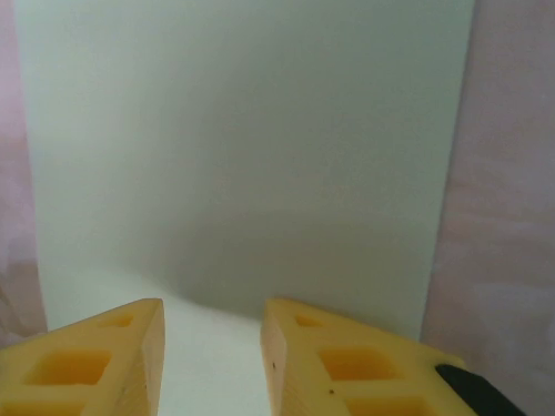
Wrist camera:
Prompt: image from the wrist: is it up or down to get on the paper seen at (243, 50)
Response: up

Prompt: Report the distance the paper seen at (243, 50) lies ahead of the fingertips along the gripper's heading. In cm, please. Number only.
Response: 1.2

